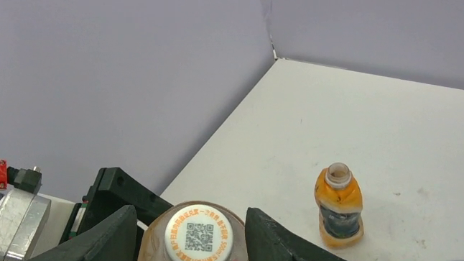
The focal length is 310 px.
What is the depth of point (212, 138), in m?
0.838
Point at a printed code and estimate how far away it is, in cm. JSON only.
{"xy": [199, 231], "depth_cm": 13.2}
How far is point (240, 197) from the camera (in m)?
0.695
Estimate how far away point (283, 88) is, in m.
0.836
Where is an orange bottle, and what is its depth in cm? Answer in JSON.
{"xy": [338, 197], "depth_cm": 41.0}
